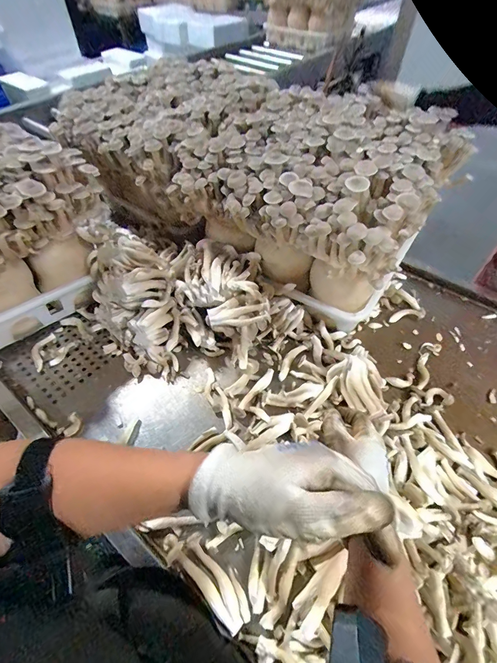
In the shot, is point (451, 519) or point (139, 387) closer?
point (451, 519)

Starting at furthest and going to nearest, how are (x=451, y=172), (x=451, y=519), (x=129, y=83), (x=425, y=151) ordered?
(x=129, y=83) > (x=451, y=172) > (x=425, y=151) > (x=451, y=519)

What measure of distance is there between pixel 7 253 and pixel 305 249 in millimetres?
542

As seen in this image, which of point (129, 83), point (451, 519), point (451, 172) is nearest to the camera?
point (451, 519)

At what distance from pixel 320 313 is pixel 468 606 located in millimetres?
507

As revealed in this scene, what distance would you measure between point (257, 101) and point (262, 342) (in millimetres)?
626

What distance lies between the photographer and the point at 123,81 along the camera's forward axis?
0.921 m

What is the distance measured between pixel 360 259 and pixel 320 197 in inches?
5.66

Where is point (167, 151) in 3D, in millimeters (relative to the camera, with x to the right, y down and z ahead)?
(-174, -389, 710)

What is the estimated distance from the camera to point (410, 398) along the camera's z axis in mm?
638

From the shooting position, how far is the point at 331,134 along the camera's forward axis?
0.674 m

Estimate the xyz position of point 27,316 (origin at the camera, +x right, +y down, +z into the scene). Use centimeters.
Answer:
(-48.4, -3.2, 71.9)

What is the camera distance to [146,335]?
68.0 cm

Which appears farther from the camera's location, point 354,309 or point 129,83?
point 129,83

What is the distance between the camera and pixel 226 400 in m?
0.638

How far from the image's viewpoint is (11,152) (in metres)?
0.636

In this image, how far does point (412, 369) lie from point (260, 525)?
584 mm

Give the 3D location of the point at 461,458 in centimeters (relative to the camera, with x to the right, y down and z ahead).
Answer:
(36.4, 21.7, 56.2)

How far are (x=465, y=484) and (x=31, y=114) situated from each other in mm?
1913

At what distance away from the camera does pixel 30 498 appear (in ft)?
0.808

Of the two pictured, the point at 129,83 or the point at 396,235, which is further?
the point at 129,83

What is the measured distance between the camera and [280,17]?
2035 millimetres

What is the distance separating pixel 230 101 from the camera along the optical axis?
2.675 ft
